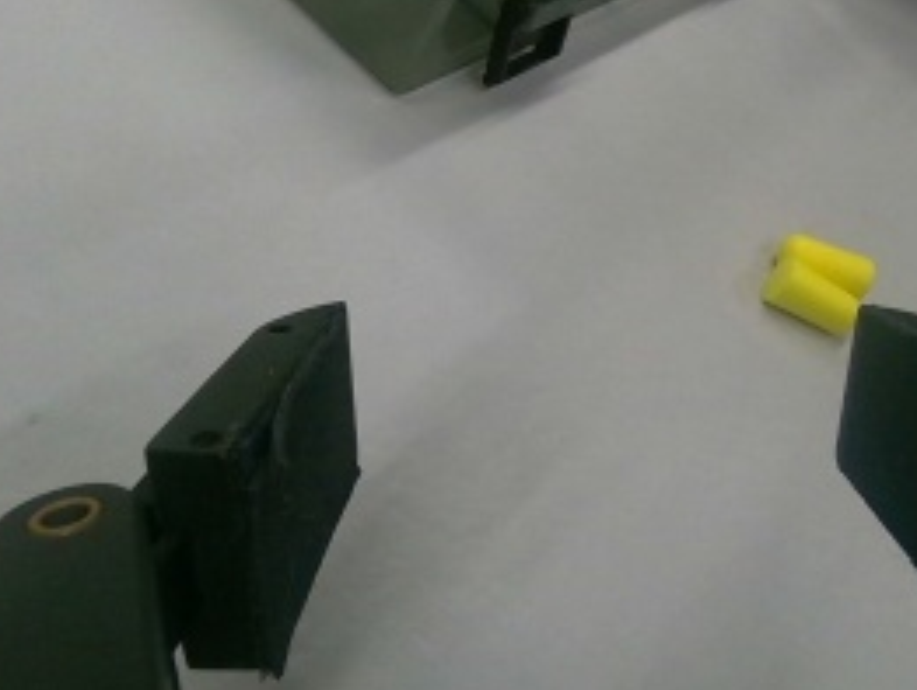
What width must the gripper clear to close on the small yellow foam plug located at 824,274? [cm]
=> ~2.3 cm
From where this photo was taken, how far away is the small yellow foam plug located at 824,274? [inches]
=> ~7.8 in
